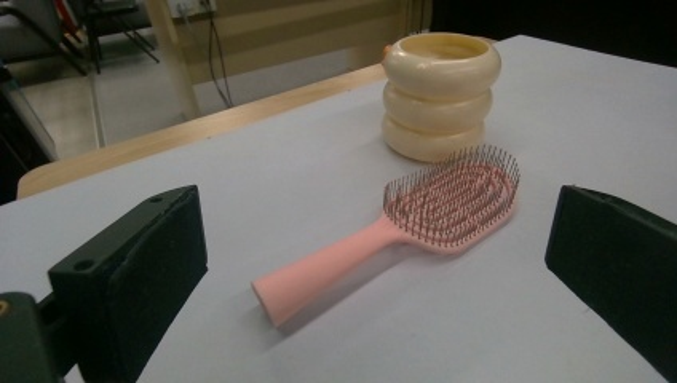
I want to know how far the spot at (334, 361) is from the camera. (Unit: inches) 7.8 in
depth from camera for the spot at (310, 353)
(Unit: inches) 7.9 in
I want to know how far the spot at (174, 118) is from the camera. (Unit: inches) 80.2 in
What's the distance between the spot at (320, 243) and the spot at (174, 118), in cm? 206.4 cm
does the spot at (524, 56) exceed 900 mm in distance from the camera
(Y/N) N
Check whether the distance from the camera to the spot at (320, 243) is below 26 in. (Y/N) Y
